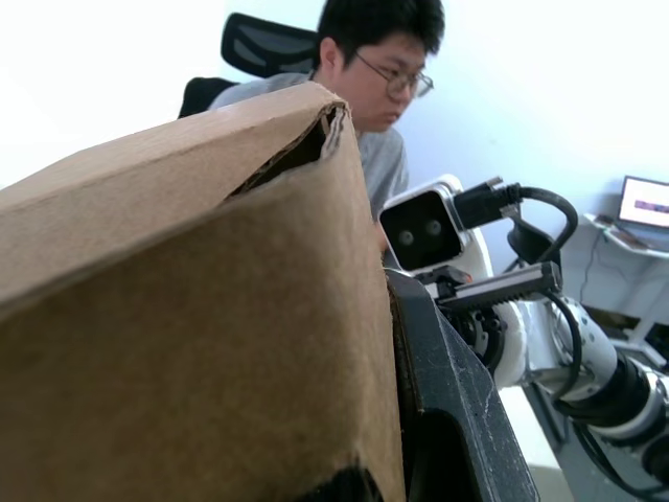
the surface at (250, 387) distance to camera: 5.3 cm.
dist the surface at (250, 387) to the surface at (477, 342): 18.3 cm.
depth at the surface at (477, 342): 21.2 cm.
